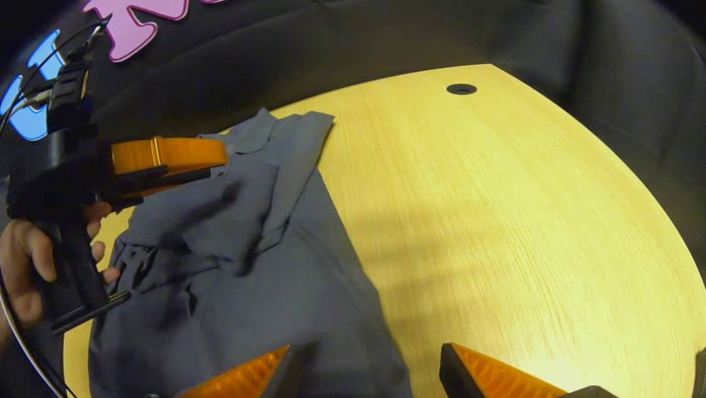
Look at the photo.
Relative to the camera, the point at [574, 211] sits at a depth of 8.0 in.
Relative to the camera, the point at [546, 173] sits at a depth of 9.8 in.
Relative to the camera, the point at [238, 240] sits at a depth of 9.5 in.
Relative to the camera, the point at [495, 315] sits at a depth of 6.5 in.
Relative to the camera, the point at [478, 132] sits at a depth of 13.0 in.
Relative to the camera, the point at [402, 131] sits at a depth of 14.8 in.
